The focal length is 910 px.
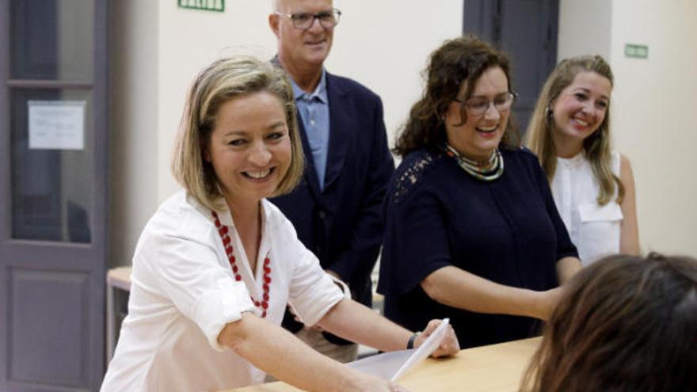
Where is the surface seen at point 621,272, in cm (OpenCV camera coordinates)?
(30, 8, 99)

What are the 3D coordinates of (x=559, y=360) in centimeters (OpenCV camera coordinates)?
(24, 19, 103)

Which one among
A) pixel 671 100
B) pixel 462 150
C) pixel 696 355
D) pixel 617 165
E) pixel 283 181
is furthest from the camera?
pixel 671 100

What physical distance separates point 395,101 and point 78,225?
73.8 inches

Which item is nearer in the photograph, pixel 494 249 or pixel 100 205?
pixel 494 249

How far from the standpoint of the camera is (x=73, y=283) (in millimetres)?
4434

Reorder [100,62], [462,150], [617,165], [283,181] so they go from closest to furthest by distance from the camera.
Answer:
[283,181], [462,150], [617,165], [100,62]

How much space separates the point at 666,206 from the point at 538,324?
509 cm

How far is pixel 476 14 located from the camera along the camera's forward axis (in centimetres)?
620

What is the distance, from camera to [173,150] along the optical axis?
1960 millimetres

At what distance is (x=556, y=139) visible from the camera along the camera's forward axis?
3.06 meters

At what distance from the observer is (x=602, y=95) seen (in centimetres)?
302

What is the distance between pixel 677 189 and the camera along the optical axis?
7184 millimetres

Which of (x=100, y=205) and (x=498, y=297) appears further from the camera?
(x=100, y=205)

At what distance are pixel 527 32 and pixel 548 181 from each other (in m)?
4.03

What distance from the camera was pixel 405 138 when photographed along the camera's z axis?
2.57 metres

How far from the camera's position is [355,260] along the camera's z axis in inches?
116

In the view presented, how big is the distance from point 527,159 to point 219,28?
2255 millimetres

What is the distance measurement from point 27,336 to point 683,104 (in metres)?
5.19

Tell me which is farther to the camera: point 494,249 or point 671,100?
point 671,100

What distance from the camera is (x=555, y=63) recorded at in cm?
675

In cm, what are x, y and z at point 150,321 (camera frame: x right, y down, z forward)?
(-42, 26, 191)

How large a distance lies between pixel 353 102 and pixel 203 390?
54.3 inches
